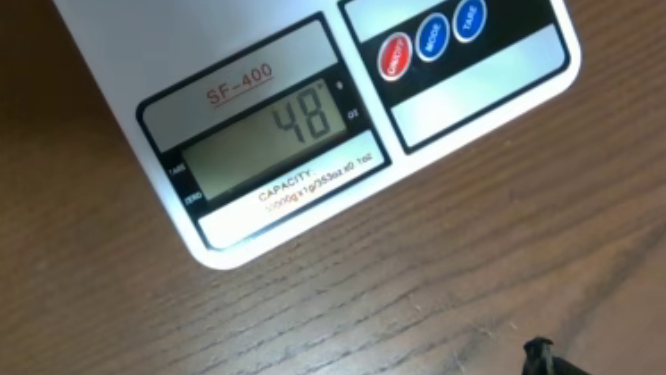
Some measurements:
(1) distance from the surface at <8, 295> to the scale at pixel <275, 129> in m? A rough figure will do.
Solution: 0.11
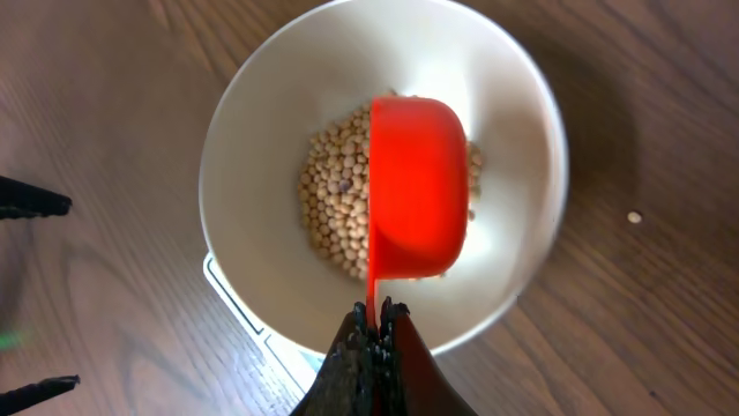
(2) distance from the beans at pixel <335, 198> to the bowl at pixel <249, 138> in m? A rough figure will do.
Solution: 0.06
